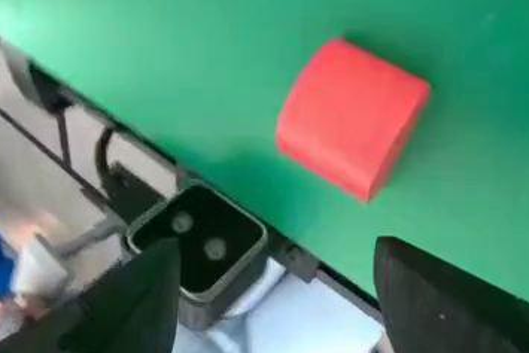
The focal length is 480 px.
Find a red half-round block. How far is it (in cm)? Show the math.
Position in the image: (352, 116)
Edge pixels: (319, 176), (378, 58)
Span in pixels = sqrt((378 - 319)^2 + (176 - 58)^2) = 132 px
Actual span: about 3.7 cm
Distance from the camera = focal length * actual span / span in pixels = 480 * 3.7 / 132 = 13.5 cm
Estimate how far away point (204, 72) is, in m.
0.197
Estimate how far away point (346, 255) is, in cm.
19.9
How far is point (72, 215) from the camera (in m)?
2.296
